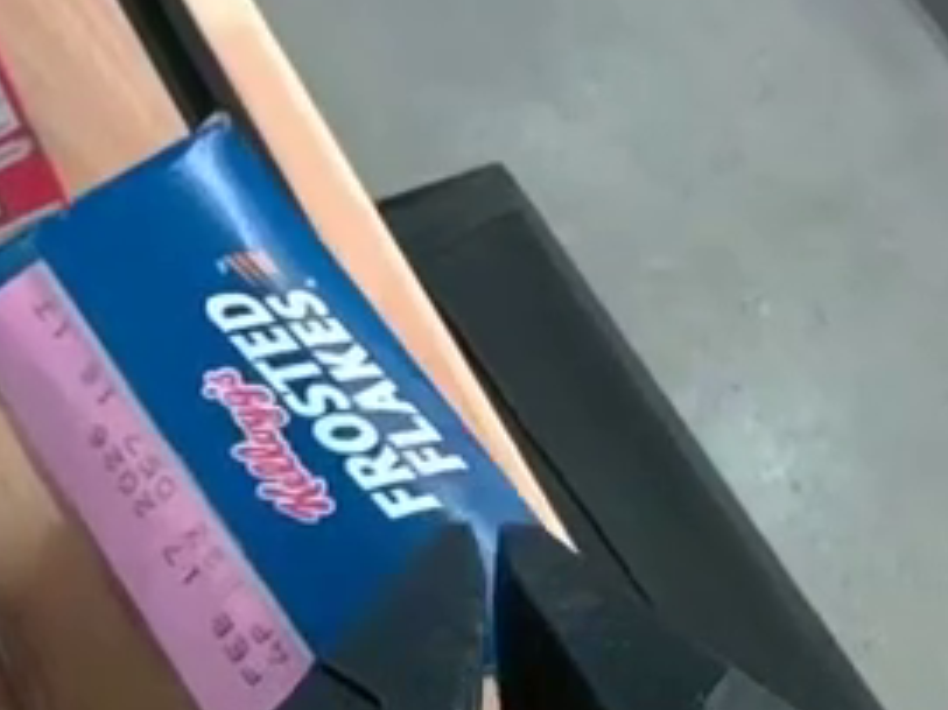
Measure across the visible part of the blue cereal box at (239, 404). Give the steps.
Real size ≈ 3.8 cm
Endpoints: (81, 518), (372, 310)
Apparent size = √((372 - 81)² + (518 - 310)²) = 358 px
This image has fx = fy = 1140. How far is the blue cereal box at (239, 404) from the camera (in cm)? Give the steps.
Depth = focal length · real size / apparent size = 1140 · 3.8 / 358 = 12.1 cm
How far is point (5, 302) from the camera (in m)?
0.121
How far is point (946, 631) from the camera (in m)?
1.164
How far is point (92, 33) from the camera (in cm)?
27.3
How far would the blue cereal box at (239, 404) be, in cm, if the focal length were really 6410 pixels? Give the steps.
Depth = focal length · real size / apparent size = 6410 · 3.8 / 358 = 68.0 cm
